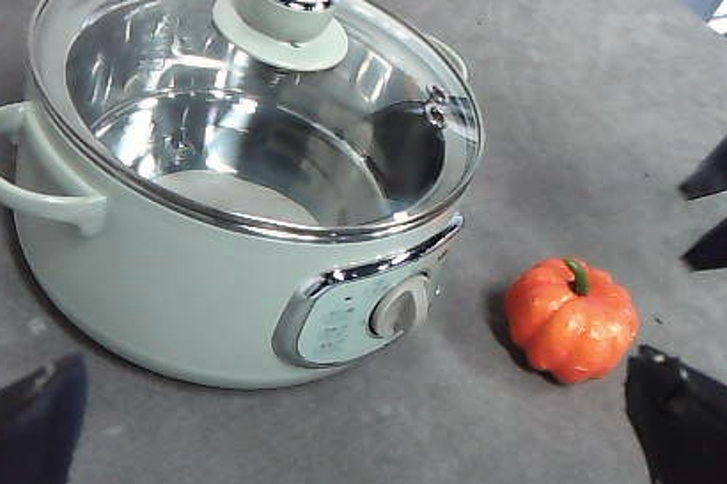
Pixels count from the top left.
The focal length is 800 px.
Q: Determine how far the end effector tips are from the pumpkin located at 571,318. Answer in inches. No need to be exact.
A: 15 inches
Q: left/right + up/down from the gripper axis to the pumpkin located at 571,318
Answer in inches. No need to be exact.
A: 5 inches to the right, then 6 inches down
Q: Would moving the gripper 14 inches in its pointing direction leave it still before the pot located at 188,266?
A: No
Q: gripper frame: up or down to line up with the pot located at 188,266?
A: Down
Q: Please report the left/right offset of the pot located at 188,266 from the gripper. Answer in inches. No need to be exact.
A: 3 inches to the left
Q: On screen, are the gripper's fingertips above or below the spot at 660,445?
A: Above
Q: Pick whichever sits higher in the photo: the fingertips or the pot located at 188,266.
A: The pot located at 188,266
